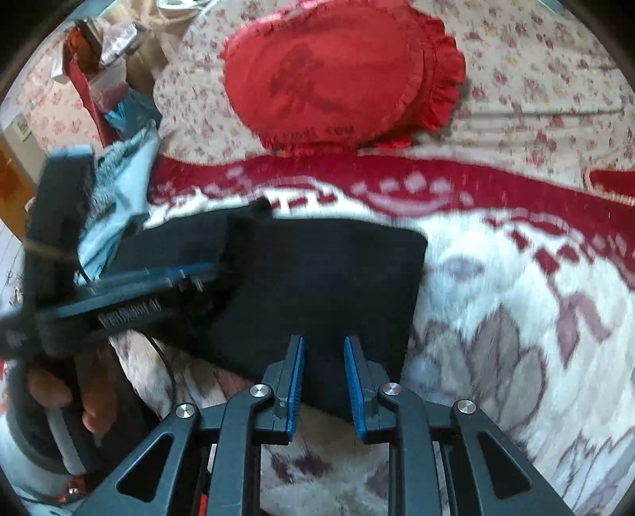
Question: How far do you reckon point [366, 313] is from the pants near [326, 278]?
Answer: 3.3 centimetres

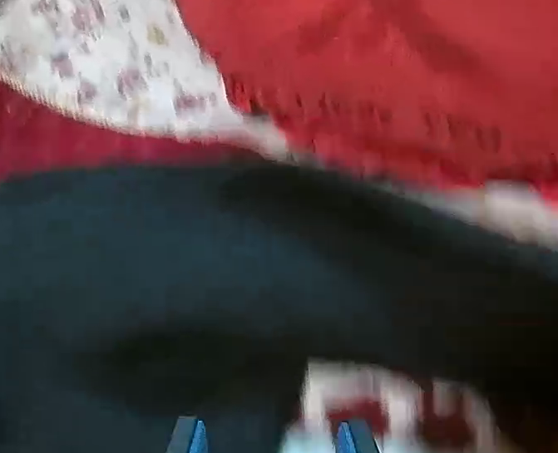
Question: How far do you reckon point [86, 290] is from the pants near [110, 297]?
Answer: 1.4 centimetres

